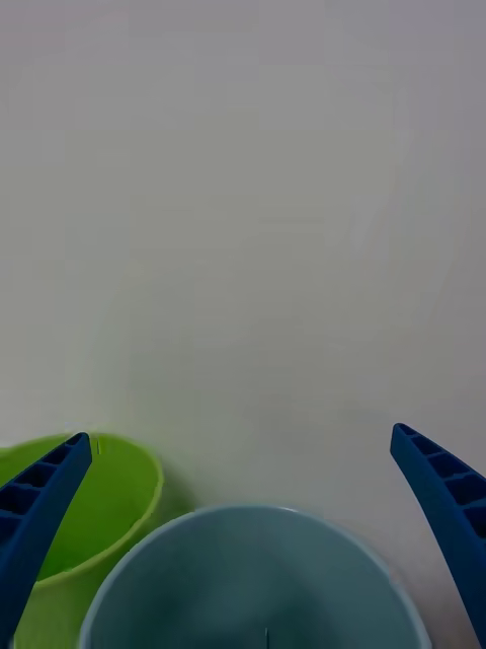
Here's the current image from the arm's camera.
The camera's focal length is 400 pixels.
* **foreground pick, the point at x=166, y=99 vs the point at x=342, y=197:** the point at x=342, y=197
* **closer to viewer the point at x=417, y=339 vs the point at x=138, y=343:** the point at x=417, y=339
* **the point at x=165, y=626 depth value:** 25.1 cm
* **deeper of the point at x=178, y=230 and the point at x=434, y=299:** the point at x=178, y=230
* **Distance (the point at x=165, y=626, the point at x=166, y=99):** 34.5 cm
